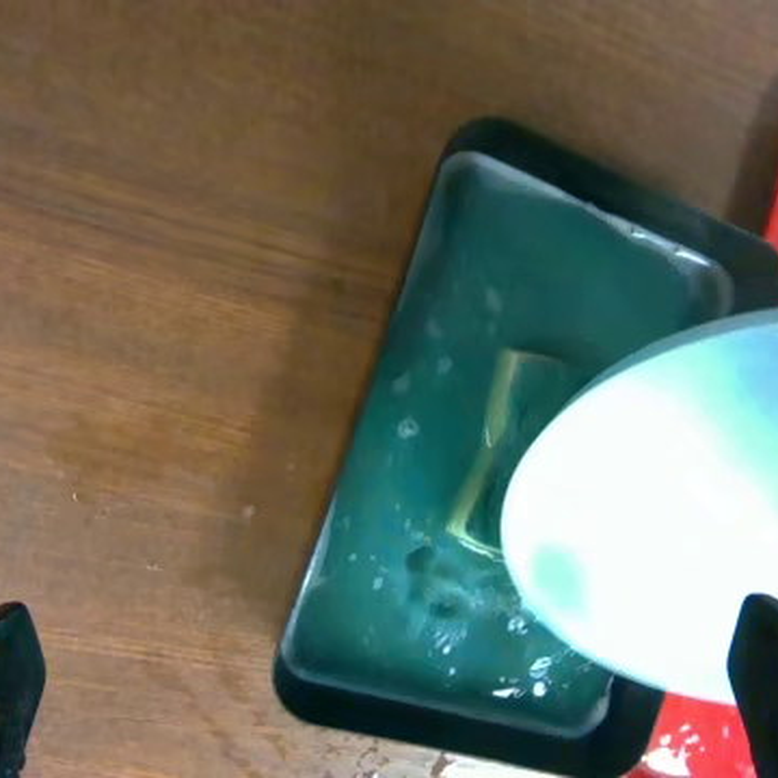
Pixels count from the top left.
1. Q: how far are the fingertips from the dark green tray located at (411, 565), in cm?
24.8 centimeters.
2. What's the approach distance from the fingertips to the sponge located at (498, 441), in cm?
22.3 centimeters.
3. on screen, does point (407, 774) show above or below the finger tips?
Below.
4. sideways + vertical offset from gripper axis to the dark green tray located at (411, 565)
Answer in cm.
Right 1.1 centimeters and down 15.2 centimeters.
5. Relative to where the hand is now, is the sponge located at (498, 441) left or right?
Right.
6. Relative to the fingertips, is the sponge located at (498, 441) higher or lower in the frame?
Higher.
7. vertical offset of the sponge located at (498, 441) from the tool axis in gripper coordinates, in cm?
Down 9.9 centimeters.
